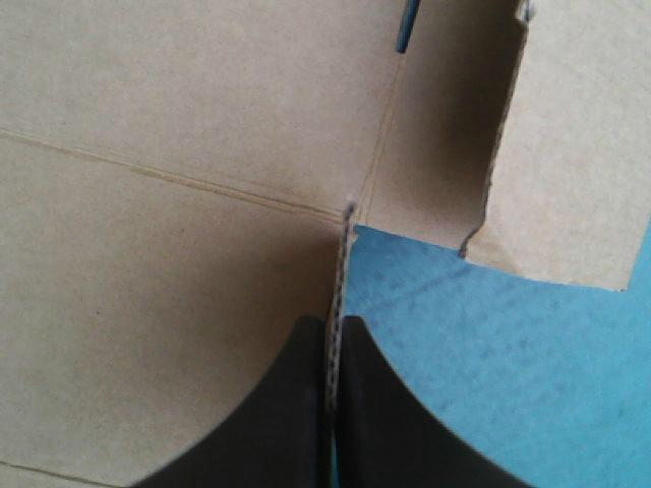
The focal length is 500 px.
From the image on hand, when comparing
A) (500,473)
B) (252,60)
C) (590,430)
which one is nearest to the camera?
(500,473)

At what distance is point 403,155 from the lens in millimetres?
178

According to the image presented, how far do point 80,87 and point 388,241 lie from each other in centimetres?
11.7

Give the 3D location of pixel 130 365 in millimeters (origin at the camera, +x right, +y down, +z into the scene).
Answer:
(-69, 52, 180)

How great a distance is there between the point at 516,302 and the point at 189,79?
0.477 feet

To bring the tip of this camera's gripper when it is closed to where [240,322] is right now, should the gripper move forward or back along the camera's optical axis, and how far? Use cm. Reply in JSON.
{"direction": "forward", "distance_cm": 5.8}

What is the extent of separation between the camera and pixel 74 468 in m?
0.18

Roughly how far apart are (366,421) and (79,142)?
0.455 feet

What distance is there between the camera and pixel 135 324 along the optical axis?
0.18 metres

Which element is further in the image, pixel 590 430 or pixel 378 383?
pixel 590 430

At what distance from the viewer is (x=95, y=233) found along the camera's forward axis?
6.80 inches

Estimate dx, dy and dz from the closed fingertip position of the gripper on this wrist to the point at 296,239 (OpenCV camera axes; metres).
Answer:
(-0.011, -0.025, 0.056)

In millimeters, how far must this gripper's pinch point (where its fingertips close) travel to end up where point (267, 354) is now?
65

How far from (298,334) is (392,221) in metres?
0.08

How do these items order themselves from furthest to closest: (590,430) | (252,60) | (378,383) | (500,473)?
(590,430), (252,60), (378,383), (500,473)

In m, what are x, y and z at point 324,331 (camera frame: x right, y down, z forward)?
(0.000, 0.025, 0.110)

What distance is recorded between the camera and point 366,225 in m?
0.18

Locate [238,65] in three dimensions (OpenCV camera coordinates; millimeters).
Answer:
(-29, -52, 169)

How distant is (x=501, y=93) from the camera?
178mm

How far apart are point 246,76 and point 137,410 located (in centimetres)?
12.4

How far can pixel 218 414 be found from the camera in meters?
0.18

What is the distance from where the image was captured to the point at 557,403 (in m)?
0.21

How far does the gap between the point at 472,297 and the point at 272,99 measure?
106 mm

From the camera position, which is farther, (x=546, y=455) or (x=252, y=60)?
(x=546, y=455)

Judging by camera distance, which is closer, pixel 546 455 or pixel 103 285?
pixel 103 285

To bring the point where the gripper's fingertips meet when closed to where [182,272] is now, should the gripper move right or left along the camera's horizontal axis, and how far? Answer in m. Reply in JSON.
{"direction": "left", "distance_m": 0.051}

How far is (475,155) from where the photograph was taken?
18.0cm
